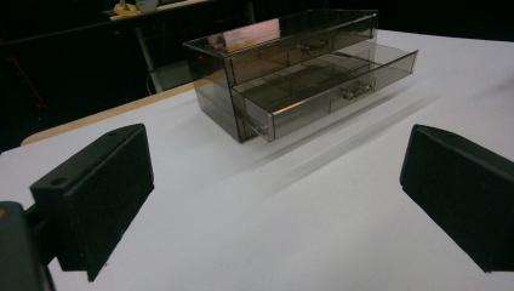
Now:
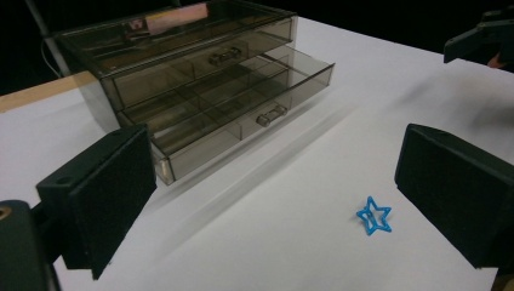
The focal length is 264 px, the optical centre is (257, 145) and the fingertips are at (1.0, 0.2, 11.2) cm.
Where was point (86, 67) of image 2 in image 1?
[211, 55]
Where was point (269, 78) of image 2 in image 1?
[352, 70]
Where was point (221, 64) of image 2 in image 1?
[311, 53]
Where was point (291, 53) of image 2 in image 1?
[372, 48]
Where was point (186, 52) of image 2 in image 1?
[284, 41]
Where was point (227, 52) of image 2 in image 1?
[316, 43]
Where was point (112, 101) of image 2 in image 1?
[228, 78]
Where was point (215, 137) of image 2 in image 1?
[308, 104]
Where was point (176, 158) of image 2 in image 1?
[278, 115]
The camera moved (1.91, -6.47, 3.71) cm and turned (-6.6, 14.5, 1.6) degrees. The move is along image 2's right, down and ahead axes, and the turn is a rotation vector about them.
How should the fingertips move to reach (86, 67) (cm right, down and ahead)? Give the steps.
Match in image 1: (211, 55)
Lens distortion: small
Corrected for the turn = (211, 55) rotated by (6.6, -14.5, -1.6) degrees = (129, 12)
Disparity in y = 12 - 67 = -55 px
Pixels from centre = 12 - 145 = -133 px
Depth = (focal length * move down - pixels from centre * move ahead) / disparity = (264 * (-6.47) - (-133) * 3.71) / (-55) = (-1708.08 - (-493.43)) / (-55) = -1214.65 / (-55) = 22.1 cm
Right of the camera ~ -14.4 cm
Down from the camera ~ -6.7 cm
From the fingertips = (right, down, depth) - fingertips = (-14.4, -6.7, 22.1) - (1.0, 0.2, 11.2) = (-15.4, -6.9, 10.9) cm
Would the fingertips close on that exact spot? no
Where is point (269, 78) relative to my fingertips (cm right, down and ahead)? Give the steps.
Match in image 1: (352, 70)
Lens distortion: small
Corrected for the turn = (352, 70) rotated by (6.6, -14.5, -1.6) degrees = (281, 39)
Disparity in y = 39 - 78 = -39 px
Pixels from centre = 39 - 145 = -106 px
Depth = (focal length * move down - pixels from centre * move ahead) / disparity = (264 * (-6.47) - (-106) * 3.71) / (-39) = (-1708.08 - (-393.26)) / (-39) = -1314.82 / (-39) = 33.7 cm
Right of the camera = (x - centre x) * depth / focal length = (269 - 257) * 33.7 / 264 = 1.5 cm
Down from the camera = (y - centre y) * depth / focal length = (78 - 145) * 33.7 / 264 = -8.6 cm
From the fingertips = (right, down, depth) - fingertips = (1.5, -8.6, 33.7) - (1.0, 0.2, 11.2) = (0.5, -8.8, 22.5) cm
Would the fingertips close on that exact spot? no
